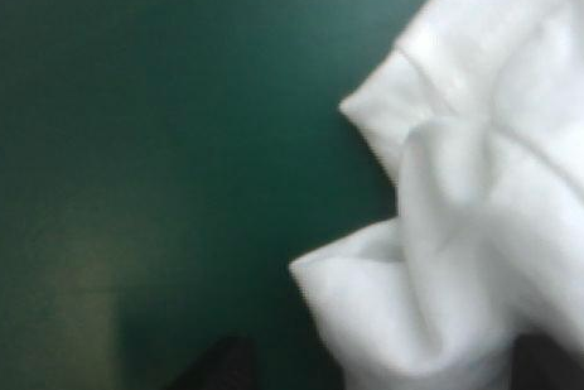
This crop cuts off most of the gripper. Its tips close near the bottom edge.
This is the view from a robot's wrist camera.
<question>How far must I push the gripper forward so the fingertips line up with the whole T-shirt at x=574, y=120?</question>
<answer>Approximately 1.1 centimetres</answer>
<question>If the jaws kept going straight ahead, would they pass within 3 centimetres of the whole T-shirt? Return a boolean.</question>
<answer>False</answer>
